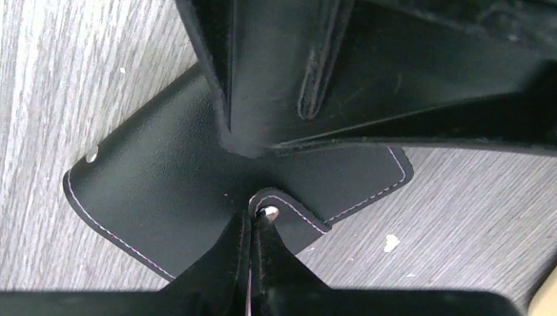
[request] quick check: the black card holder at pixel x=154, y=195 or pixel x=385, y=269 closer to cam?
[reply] the black card holder at pixel x=154, y=195
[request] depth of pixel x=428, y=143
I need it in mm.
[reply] 81 mm
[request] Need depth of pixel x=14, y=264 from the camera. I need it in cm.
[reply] 17.6 cm
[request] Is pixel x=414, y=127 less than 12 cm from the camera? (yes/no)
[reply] yes
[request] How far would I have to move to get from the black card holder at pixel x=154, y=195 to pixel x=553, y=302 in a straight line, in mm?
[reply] 194 mm
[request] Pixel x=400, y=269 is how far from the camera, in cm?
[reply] 20.3 cm
